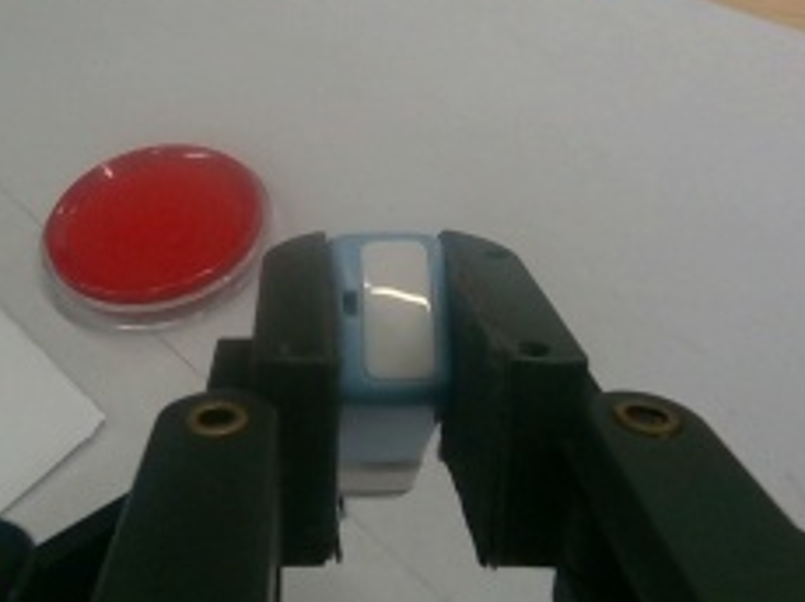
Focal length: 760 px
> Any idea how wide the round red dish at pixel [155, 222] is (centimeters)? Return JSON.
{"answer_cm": 8}
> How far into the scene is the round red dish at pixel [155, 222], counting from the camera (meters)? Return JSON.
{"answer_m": 0.26}
